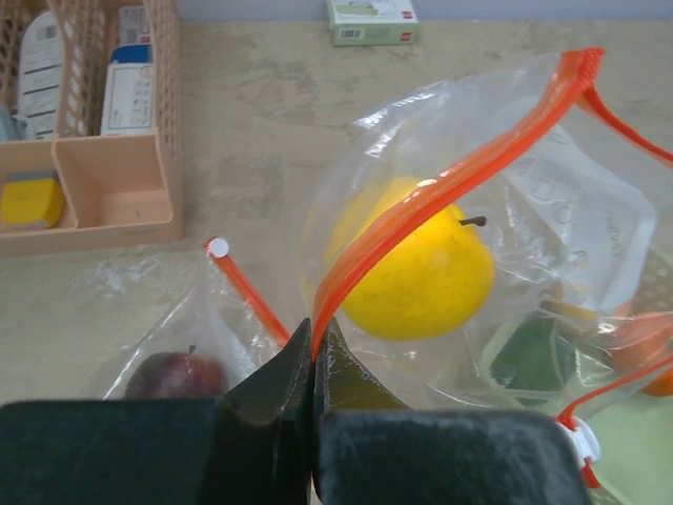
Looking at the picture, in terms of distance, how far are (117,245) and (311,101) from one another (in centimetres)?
27.4

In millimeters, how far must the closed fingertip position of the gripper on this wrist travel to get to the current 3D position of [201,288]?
276

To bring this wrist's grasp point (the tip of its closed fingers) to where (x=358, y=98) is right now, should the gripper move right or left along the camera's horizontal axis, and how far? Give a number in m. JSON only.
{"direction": "right", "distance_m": 0.028}

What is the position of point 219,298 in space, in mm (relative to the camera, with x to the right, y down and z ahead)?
(-117, 40, 390)

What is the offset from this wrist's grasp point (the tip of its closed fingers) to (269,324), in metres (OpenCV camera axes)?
(-0.053, 0.033, 0.196)

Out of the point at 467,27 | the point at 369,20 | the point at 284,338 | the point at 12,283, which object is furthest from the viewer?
the point at 467,27

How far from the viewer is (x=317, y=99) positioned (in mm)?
499

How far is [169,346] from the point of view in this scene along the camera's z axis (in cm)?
36.8

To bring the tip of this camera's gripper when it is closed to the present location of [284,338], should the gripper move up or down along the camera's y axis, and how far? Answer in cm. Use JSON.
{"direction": "down", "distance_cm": 4.4}

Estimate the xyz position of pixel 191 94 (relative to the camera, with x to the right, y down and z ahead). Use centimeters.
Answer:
(-17.8, -19.2, 48.2)

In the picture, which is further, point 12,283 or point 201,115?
point 201,115

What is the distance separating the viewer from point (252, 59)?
51.3cm

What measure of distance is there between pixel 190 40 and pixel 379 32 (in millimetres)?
241

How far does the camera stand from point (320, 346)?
11.1 cm

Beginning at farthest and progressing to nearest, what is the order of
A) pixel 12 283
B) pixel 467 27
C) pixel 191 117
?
1. pixel 467 27
2. pixel 191 117
3. pixel 12 283

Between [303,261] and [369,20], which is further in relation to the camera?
[369,20]

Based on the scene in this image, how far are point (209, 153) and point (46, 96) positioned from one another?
0.542 feet

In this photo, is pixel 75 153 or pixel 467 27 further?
pixel 467 27

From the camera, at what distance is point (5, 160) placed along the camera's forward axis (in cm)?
34.6

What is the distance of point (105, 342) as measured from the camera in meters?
0.37

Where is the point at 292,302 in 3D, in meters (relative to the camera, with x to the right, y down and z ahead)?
(-0.048, 0.045, 0.400)

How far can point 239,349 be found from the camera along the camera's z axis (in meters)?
0.36

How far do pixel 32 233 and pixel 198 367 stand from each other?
0.20 metres

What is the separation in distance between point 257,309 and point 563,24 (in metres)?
0.62

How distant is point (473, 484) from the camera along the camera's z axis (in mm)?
29

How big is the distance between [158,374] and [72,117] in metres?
0.26

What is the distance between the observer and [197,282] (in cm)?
39.6
